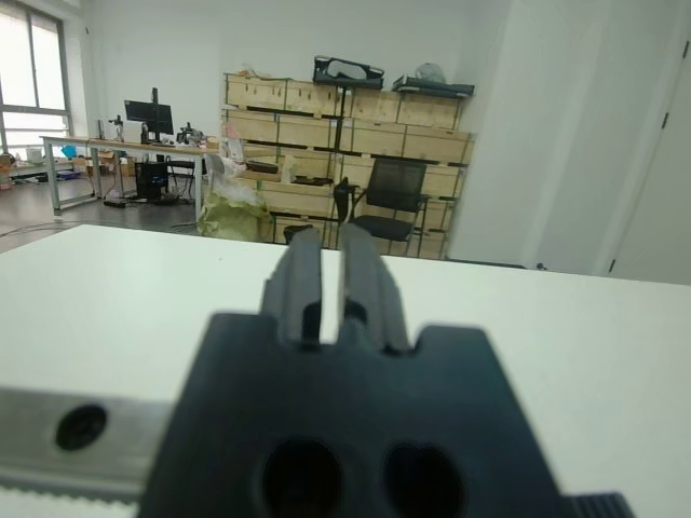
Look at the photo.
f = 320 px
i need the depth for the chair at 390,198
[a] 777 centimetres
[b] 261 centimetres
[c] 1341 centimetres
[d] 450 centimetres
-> b
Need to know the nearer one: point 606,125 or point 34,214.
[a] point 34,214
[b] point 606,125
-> b
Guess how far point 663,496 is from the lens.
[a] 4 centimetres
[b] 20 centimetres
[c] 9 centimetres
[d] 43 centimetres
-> b
